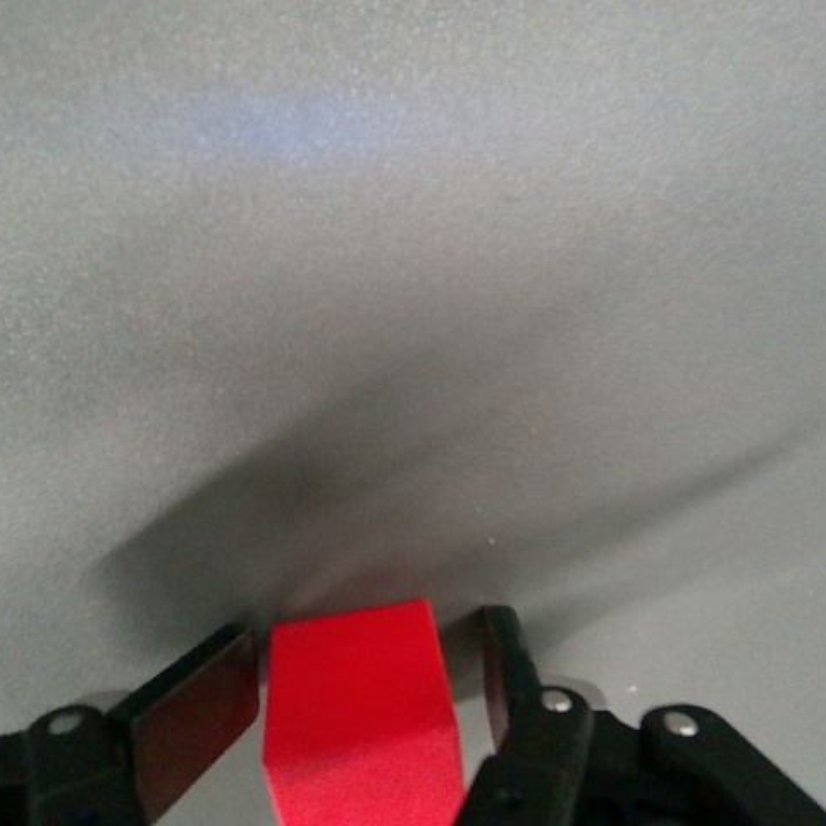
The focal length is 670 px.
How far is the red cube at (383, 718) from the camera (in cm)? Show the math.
Physical size ≈ 3.5 cm
Edge pixels: (264, 730), (454, 711)
Apparent size = √((454 − 264)² + (730 − 711)²) = 191 px
Depth = focal length × physical size / apparent size = 670 × 3.5 / 191 = 12.3 cm
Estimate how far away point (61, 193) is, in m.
0.11
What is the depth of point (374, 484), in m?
0.13
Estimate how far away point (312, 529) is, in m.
0.14
